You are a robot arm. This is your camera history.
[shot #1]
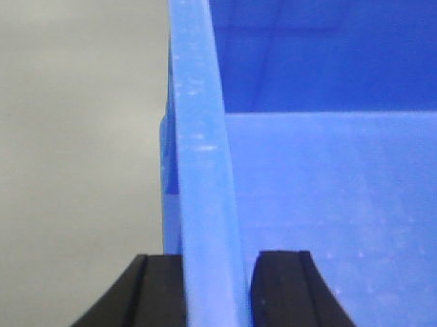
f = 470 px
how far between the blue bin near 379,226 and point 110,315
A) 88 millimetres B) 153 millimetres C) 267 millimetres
C
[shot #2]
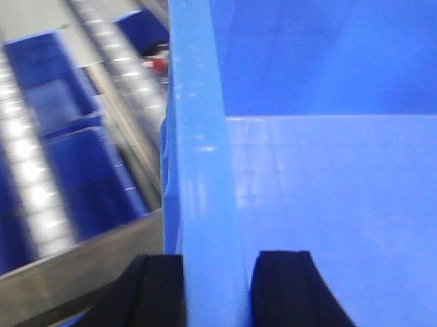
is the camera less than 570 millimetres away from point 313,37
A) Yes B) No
A
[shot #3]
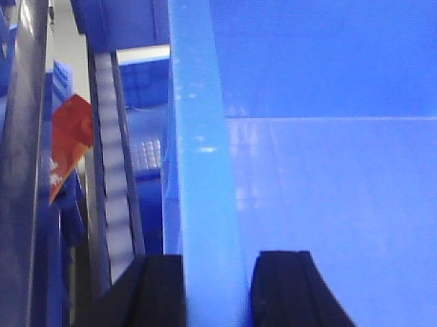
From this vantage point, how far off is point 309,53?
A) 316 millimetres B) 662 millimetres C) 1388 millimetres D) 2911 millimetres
A
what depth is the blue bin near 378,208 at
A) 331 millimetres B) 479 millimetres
A
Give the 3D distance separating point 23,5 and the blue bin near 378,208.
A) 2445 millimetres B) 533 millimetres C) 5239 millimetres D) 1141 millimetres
B
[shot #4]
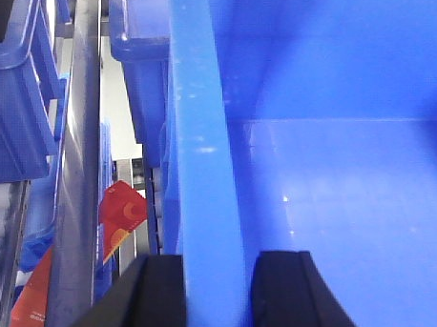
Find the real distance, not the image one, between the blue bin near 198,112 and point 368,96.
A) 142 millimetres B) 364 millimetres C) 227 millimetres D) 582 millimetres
C
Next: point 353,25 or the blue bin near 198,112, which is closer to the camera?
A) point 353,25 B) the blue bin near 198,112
B
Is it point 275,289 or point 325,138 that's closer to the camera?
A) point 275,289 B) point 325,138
A
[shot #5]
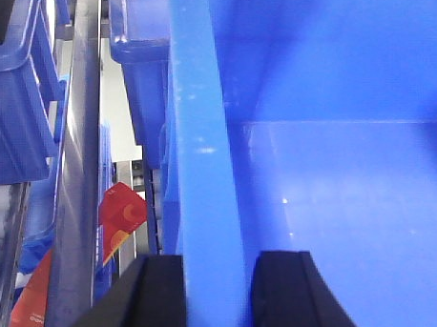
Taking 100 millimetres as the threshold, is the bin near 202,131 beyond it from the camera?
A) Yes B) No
A
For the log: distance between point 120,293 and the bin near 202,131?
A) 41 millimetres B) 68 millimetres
B
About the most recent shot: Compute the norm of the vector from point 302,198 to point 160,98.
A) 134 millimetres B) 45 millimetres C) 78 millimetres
A
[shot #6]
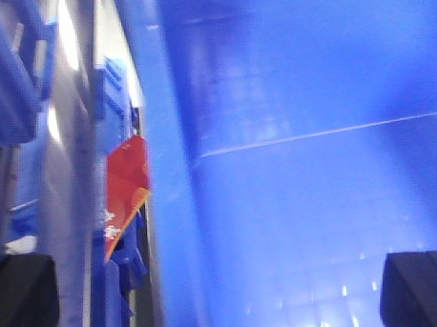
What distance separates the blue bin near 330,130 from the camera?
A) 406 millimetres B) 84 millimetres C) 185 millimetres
A
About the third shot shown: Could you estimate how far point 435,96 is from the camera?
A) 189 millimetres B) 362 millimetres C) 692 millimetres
B
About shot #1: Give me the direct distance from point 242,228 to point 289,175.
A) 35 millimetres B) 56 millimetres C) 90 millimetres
B
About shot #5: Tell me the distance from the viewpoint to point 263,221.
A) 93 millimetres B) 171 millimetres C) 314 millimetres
C
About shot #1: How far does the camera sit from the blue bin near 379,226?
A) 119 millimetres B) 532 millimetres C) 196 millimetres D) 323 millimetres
D
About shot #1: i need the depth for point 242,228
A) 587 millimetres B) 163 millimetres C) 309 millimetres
C
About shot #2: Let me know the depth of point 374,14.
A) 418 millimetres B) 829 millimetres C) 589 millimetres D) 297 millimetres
D
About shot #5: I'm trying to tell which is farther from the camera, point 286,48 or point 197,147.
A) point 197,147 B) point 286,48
B
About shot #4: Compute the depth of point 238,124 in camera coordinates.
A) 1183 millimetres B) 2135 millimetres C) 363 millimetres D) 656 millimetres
C
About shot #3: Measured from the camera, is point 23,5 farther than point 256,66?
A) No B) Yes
B
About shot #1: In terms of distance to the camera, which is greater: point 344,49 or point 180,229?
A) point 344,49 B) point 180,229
A
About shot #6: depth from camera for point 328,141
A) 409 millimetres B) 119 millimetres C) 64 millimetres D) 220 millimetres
A
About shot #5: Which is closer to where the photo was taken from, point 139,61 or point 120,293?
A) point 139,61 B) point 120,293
B
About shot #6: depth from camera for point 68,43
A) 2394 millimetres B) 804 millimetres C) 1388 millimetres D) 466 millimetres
D
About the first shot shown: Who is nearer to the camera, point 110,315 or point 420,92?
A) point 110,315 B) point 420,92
A
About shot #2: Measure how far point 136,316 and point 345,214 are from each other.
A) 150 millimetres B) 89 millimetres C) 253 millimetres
C
